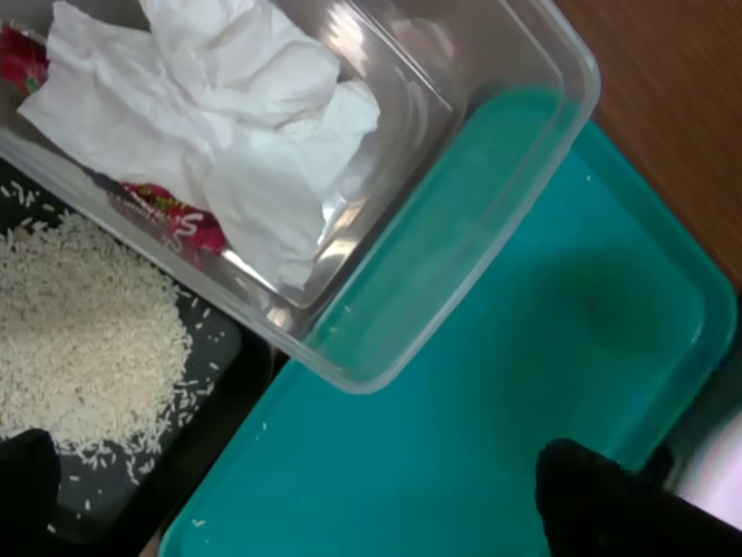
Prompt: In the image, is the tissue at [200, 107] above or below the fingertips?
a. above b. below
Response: a.

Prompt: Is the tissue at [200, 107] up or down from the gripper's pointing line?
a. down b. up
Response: b.

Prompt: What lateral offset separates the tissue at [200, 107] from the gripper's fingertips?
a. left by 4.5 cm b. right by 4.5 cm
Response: a.

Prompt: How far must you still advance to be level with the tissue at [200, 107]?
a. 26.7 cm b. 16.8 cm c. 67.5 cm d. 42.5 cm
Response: b.

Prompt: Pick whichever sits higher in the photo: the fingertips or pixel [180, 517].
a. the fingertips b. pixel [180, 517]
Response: a.

